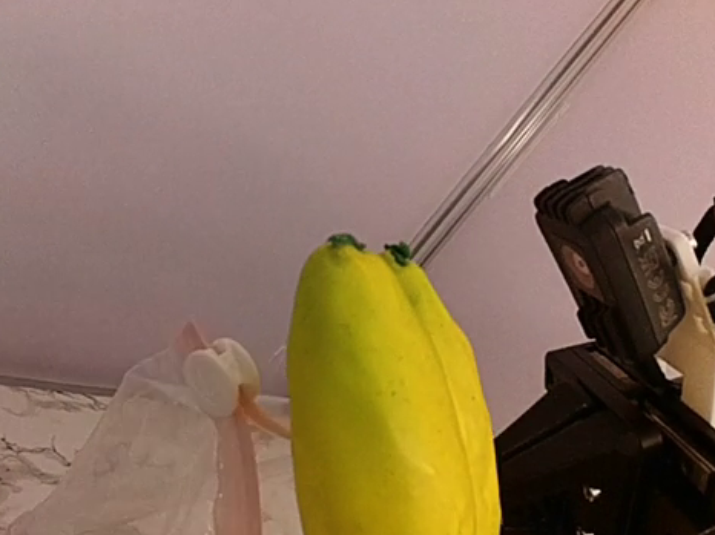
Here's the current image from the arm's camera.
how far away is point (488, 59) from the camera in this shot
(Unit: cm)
62.1 cm or so.

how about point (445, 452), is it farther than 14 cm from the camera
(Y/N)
N.

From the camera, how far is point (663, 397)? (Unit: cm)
Looks like 15.2 cm.

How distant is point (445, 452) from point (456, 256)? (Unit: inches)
That's roughly 27.1 in.

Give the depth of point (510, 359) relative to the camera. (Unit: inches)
Roughly 25.9 in from the viewpoint.

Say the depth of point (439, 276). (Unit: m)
I'd say 0.754 m.

